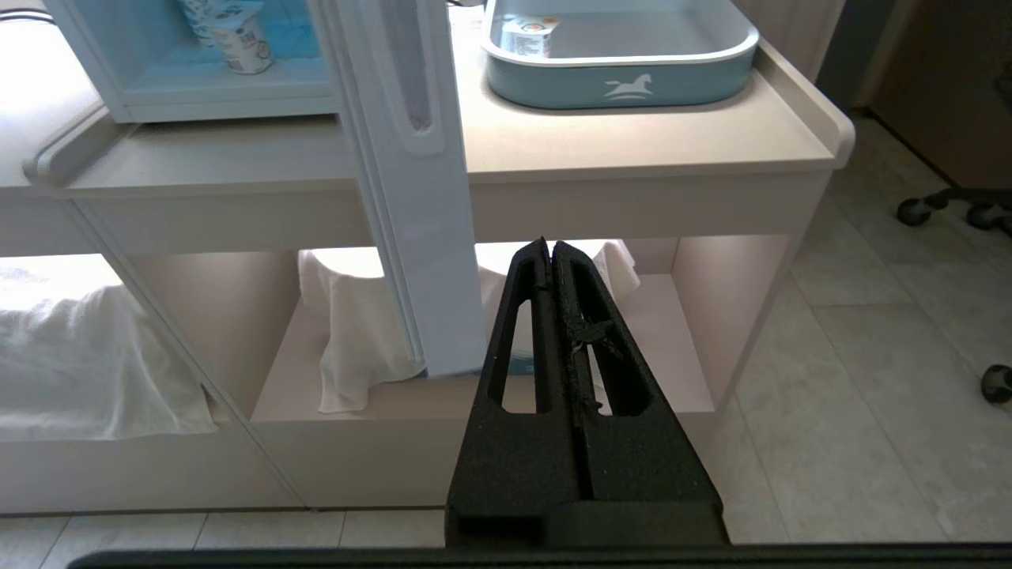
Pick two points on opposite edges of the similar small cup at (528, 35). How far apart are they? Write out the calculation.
Physical size ≈ 6.3 cm
Edges: (501, 33), (550, 38)
Apparent size = √((550 − 501)² + (38 − 33)²) = 49 px
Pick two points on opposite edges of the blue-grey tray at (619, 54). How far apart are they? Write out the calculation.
Physical size ≈ 31.6 cm
Edges: (486, 54), (754, 54)
Apparent size = 754 − 486 = 268 px
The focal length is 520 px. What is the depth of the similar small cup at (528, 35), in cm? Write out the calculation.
Depth = focal length × physical size / apparent size = 520 × 6.3 / 49 = 66.9 cm
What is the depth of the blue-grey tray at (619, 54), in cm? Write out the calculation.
Depth = focal length × physical size / apparent size = 520 × 31.6 / 268 = 61.3 cm
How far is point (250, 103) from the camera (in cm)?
60.3
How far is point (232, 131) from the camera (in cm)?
61.0
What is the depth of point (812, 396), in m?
1.32
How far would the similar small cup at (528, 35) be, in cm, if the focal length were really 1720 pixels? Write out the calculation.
Depth = focal length × physical size / apparent size = 1720 × 6.3 / 49 = 221.1 cm
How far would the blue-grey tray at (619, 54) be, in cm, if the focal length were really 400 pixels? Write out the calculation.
Depth = focal length × physical size / apparent size = 400 × 31.6 / 268 = 47.2 cm
